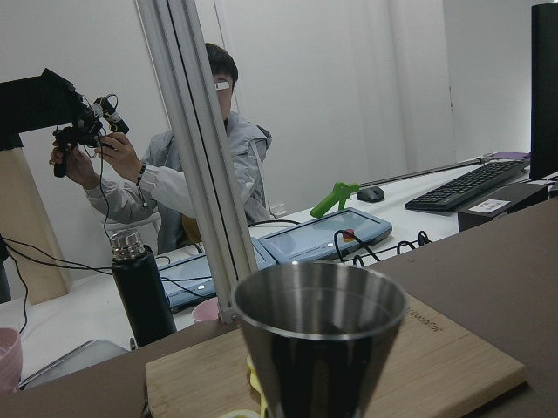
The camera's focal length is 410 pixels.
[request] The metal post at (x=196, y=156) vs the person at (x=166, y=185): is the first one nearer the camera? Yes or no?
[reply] yes
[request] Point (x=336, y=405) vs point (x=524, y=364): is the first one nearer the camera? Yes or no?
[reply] yes
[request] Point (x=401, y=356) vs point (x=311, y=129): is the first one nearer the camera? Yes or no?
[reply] yes
